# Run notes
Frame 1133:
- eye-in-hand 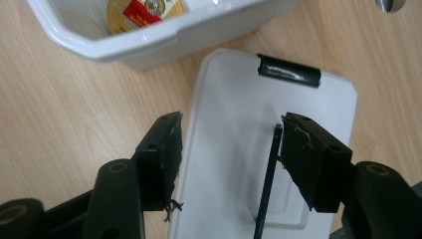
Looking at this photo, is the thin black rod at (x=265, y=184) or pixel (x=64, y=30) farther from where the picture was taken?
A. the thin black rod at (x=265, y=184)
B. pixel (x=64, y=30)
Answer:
A.
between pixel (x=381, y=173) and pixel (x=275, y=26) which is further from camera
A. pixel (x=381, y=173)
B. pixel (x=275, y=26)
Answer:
B.
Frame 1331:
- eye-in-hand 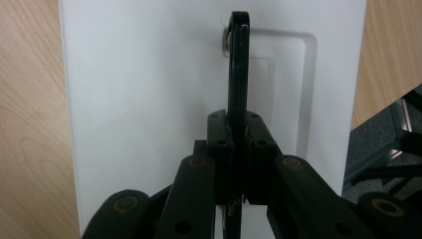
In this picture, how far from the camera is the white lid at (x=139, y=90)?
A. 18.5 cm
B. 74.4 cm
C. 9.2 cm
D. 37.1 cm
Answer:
A.
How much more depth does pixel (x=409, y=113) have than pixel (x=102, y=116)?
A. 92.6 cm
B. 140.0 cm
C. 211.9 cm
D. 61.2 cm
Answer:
A.
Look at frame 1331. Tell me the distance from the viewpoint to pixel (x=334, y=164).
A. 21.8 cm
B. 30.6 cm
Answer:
A.
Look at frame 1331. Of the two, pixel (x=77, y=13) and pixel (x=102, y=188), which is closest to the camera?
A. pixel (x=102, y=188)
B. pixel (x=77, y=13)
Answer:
B.
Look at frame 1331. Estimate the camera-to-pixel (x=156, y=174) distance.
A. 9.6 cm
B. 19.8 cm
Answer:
B.
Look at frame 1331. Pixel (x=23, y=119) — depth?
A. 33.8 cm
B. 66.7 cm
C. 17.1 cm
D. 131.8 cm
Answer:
C.
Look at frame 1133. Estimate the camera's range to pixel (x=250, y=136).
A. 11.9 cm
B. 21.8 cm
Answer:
B.
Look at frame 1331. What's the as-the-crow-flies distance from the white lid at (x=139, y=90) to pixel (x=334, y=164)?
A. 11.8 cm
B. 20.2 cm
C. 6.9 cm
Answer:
B.
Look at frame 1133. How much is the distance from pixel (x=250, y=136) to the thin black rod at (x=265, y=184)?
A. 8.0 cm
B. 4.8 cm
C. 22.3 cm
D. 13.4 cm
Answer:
B.
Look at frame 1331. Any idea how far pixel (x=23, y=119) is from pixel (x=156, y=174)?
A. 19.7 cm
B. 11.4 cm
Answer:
B.
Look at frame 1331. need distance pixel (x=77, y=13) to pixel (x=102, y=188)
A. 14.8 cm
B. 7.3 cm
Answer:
A.
